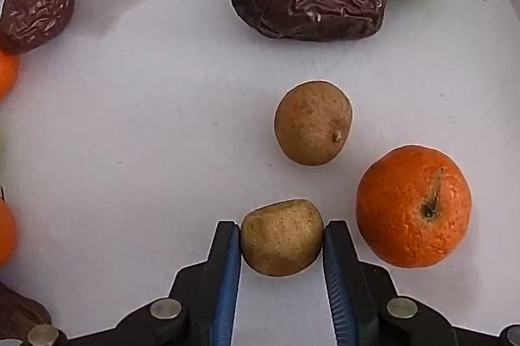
Q1. Would the NumPy slice img[:, img.shape[1] // 2:] include the small orange at pixel <411, 199>?
A1. yes

Q2. Is it untrue that the brown kiwi-like fruit at pixel <313, 116> is not right of the small orange at pixel <411, 199>?
A2. no

